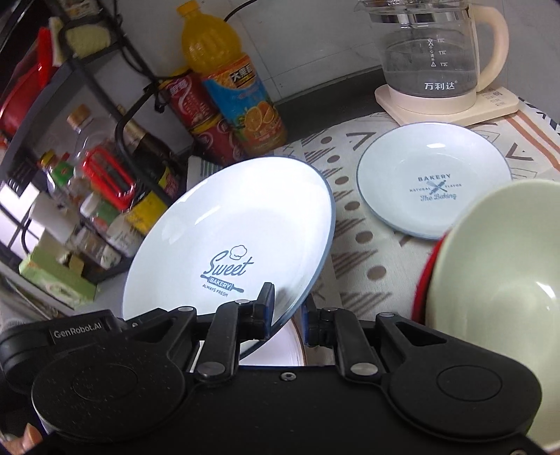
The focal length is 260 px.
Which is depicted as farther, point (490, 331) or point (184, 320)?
point (490, 331)

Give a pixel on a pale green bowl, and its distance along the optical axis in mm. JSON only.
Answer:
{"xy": [497, 298], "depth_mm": 136}

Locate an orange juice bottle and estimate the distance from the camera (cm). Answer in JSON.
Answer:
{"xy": [231, 81], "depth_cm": 30.5}

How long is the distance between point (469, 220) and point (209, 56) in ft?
1.125

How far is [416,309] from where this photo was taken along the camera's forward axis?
0.123 metres

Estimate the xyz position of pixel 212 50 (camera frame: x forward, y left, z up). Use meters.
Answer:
(0.271, 0.099, 0.237)

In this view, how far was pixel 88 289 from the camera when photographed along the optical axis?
15.54 inches

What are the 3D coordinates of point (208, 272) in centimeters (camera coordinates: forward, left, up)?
(19.8, 6.3, -3.3)

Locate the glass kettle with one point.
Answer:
[434, 56]

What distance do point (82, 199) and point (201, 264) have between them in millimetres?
313

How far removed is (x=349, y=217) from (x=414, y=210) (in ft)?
0.233

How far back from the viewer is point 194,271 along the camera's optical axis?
0.202 meters

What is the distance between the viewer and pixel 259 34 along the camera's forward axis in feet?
1.077

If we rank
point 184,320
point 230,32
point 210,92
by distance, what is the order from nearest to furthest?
point 184,320
point 230,32
point 210,92

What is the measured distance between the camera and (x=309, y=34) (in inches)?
13.24

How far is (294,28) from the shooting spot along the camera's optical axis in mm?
325

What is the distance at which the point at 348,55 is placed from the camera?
370 mm

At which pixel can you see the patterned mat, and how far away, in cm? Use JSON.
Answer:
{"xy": [364, 245], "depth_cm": 24.5}

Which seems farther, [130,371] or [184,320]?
[184,320]

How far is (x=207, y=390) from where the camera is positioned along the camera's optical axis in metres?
0.048

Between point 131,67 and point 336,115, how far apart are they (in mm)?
352
